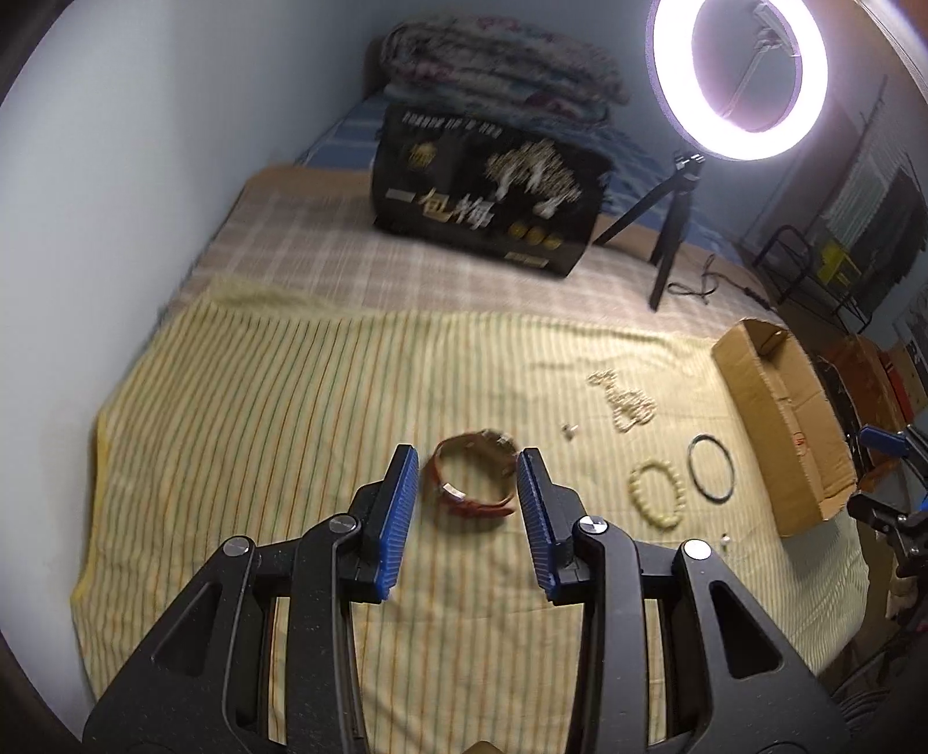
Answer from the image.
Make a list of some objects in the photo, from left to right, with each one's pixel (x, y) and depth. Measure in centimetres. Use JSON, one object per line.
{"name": "brown leather wristwatch", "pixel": [499, 448], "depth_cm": 23.1}
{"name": "black printed box", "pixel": [522, 196], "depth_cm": 32.7}
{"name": "pearl necklace", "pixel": [630, 408], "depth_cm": 29.6}
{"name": "black tripod", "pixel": [685, 178], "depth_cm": 31.3}

